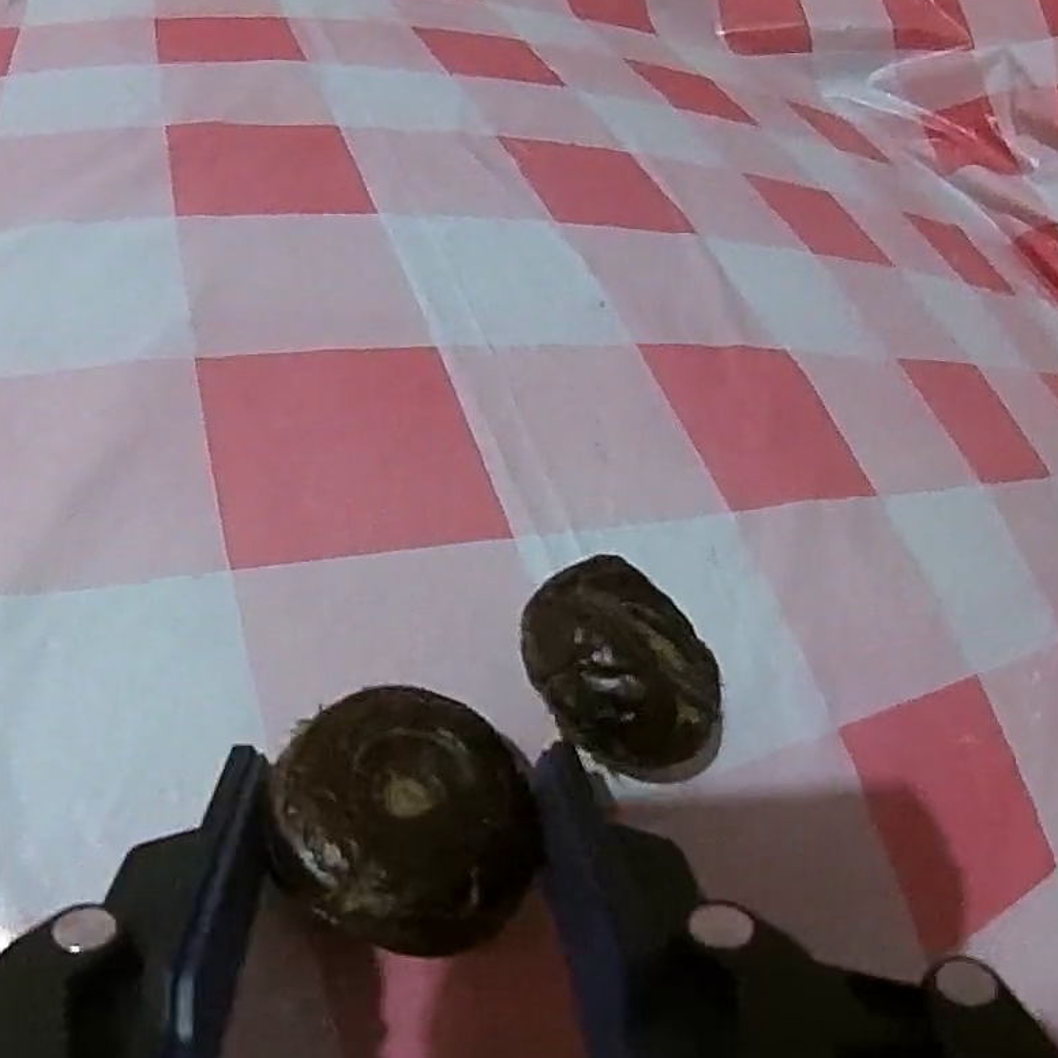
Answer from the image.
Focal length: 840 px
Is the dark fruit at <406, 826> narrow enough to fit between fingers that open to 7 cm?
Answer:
yes
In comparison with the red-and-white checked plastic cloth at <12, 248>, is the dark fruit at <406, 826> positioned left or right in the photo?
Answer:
right
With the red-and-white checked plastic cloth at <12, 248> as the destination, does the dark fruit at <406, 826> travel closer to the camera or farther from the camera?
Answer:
farther
